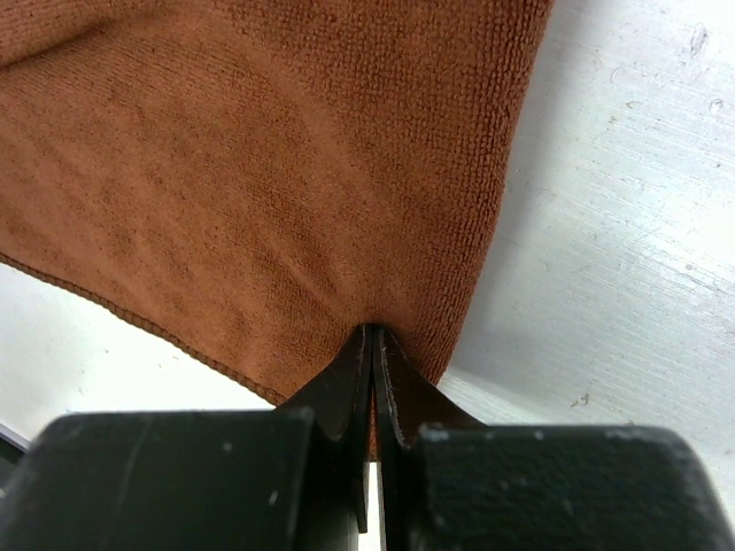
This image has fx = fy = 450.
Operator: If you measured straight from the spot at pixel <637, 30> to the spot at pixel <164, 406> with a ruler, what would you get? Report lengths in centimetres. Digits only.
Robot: 24.8
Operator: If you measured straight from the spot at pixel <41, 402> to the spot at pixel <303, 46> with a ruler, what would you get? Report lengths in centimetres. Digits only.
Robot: 31.5
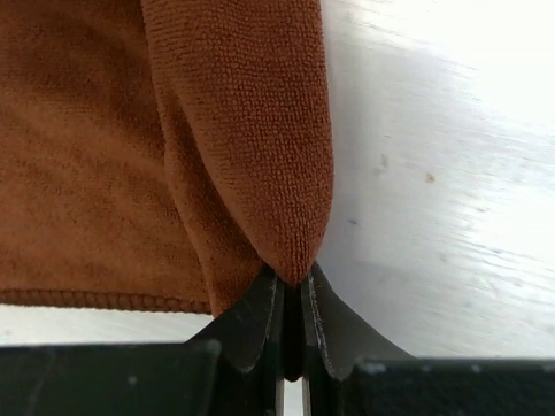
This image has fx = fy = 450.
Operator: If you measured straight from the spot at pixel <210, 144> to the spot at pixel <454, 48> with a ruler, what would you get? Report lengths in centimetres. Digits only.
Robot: 7.4
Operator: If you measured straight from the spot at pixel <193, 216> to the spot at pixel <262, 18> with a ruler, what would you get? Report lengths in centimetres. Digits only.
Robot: 6.0
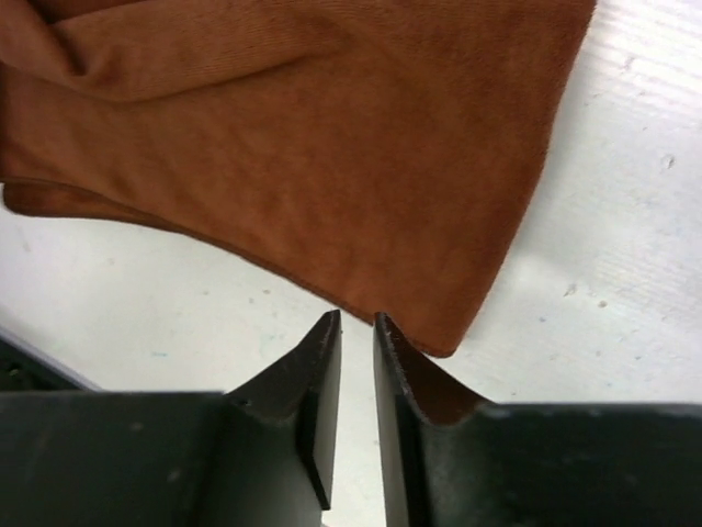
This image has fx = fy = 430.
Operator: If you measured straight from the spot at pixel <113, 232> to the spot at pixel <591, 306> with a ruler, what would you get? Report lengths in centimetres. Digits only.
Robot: 30.7
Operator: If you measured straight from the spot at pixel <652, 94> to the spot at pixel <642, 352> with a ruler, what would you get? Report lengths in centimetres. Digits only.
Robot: 11.4
